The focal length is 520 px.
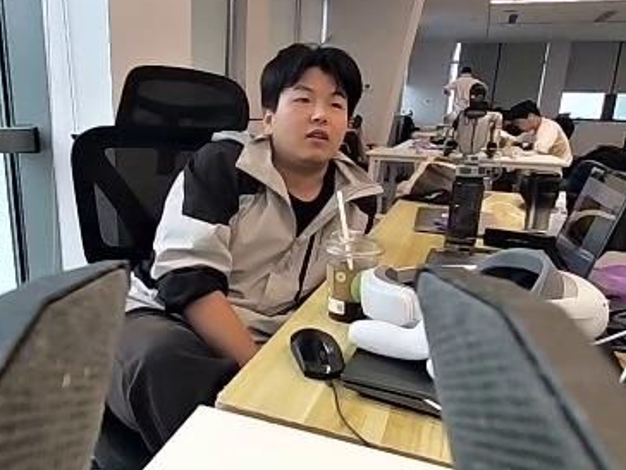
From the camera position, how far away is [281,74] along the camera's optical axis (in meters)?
1.086

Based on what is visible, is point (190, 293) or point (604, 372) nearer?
point (604, 372)

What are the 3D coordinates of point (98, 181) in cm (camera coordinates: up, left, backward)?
(12.1, 48.6, -115.6)

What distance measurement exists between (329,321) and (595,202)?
60.9 centimetres

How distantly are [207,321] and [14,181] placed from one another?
3.444 ft

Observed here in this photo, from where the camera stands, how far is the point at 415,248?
1.334 metres

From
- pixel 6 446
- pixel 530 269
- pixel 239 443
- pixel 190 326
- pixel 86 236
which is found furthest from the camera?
pixel 86 236

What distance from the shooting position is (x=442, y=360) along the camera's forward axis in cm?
8.9

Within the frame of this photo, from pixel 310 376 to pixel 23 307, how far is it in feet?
2.039

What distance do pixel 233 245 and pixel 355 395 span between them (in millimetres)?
502

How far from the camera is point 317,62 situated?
3.470 ft

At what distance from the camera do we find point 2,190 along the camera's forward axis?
1.605m

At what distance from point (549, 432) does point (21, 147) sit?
178.1cm

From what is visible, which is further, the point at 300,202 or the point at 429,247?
the point at 429,247

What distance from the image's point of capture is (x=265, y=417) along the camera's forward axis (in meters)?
0.583

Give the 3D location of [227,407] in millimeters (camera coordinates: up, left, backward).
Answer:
(-203, 101, -597)

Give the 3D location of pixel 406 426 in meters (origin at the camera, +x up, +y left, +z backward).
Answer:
(-0.212, -0.103, -0.575)

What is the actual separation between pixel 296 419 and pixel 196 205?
1.917 feet

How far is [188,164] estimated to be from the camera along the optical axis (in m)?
1.124

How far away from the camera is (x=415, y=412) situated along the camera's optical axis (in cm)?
59.9

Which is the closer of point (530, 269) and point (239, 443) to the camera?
point (239, 443)

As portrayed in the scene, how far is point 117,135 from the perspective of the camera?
3.859 feet

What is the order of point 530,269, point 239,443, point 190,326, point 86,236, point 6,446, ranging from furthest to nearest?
1. point 86,236
2. point 190,326
3. point 530,269
4. point 239,443
5. point 6,446
